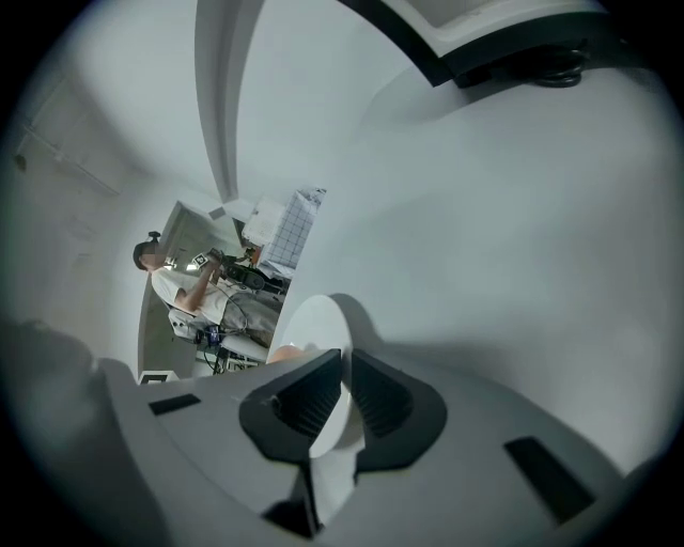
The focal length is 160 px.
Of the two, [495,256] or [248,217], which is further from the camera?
[248,217]

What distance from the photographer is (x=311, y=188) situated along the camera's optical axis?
121.7cm

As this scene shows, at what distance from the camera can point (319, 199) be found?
3.950 ft

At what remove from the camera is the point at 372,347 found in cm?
10.9

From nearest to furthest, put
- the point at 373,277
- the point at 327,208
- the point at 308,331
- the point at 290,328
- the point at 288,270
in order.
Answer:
the point at 373,277 < the point at 308,331 < the point at 290,328 < the point at 327,208 < the point at 288,270

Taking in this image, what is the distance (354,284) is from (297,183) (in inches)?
52.47

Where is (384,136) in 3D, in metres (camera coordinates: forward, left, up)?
(0.216, -0.061, 0.221)

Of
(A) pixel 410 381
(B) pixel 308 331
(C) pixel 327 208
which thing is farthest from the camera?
(C) pixel 327 208

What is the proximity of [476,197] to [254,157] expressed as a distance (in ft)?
4.663

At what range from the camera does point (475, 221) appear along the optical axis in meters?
0.079

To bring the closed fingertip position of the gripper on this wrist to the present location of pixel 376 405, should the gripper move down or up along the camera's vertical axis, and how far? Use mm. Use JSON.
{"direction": "down", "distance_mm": 20}

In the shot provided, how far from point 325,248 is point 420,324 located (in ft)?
0.588

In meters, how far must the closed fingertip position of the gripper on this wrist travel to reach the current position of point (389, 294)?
0.053

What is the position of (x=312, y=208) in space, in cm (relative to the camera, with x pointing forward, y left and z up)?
(118.7, 26.2, 48.4)

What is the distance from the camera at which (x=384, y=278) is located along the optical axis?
0.123 metres

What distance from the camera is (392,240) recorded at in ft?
0.425

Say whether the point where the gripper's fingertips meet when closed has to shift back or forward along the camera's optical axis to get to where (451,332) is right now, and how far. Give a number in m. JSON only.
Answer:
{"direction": "back", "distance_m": 0.034}

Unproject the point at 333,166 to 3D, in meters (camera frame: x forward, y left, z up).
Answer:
(0.917, 0.080, 0.667)

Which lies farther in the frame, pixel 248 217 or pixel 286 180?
pixel 248 217

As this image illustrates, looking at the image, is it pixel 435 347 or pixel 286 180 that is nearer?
pixel 435 347

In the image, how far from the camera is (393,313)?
105 millimetres

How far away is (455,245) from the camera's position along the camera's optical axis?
0.086m

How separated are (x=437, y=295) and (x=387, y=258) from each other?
2.08 inches

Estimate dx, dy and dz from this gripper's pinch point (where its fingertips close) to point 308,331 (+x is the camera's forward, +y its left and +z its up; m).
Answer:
(0.061, 0.035, -0.012)

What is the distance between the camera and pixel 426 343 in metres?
0.080

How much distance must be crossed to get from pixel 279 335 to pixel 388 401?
26.5 cm

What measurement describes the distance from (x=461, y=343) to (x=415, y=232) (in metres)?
0.080
